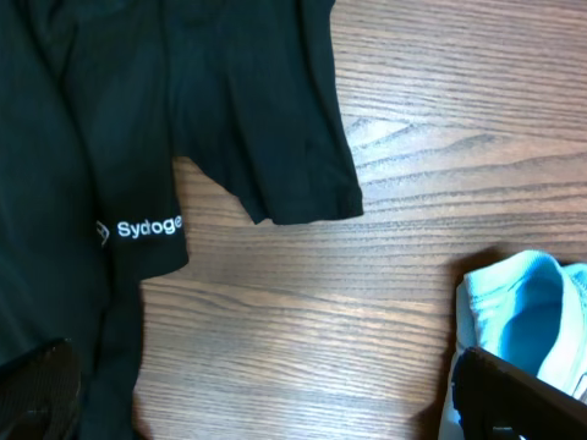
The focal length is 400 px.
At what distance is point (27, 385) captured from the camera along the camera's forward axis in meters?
0.073

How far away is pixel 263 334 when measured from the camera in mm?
277

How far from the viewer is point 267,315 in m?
0.276

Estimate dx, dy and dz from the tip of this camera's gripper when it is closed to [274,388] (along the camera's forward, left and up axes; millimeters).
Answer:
(187, 7, -86)

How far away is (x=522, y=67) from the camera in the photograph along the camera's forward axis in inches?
10.36

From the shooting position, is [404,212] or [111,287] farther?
[404,212]

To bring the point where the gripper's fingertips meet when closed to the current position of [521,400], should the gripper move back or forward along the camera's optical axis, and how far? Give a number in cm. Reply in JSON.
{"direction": "back", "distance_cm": 2.1}

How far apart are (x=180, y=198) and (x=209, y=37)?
0.337 feet

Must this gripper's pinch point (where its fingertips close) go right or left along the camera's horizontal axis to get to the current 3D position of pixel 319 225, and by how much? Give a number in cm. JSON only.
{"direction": "right", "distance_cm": 2.4}

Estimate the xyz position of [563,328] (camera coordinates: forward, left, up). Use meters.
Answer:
(0.229, -0.150, -0.060)

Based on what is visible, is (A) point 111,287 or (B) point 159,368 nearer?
(A) point 111,287

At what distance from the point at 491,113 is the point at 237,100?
16.5 cm

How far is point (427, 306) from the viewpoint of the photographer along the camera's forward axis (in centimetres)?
27.9

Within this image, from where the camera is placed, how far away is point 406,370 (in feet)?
0.933

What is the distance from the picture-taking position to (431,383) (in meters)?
0.286

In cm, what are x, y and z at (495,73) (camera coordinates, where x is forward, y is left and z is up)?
(26.3, -13.0, 9.4)

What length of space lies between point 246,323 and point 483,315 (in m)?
0.151

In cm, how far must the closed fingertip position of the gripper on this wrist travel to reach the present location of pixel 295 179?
15.2

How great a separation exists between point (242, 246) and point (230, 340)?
0.223 feet

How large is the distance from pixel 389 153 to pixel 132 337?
21.1cm

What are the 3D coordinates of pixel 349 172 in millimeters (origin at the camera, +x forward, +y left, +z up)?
(256, -35, 30)

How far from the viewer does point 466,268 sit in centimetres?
27.8

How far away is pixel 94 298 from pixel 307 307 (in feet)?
0.454

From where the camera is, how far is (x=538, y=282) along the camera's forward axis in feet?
0.796
